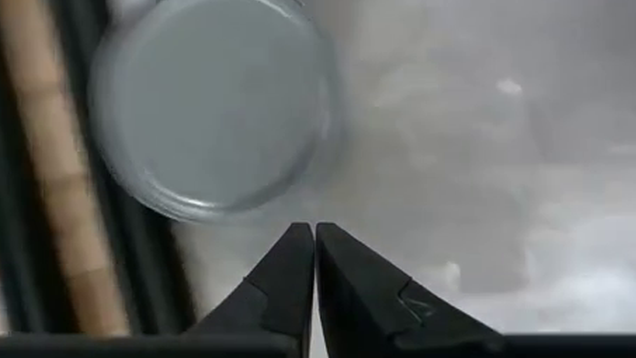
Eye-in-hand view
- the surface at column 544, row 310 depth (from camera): 0.174 m
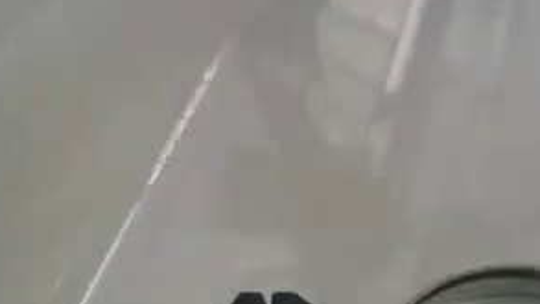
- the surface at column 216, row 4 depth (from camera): 0.193 m
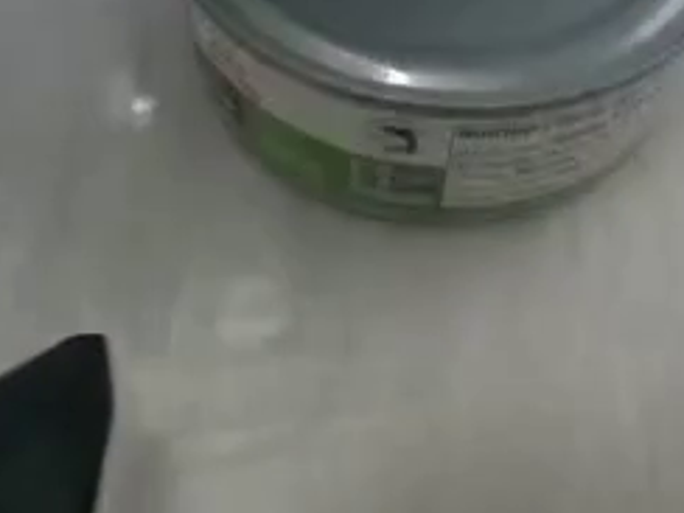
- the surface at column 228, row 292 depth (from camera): 0.135 m
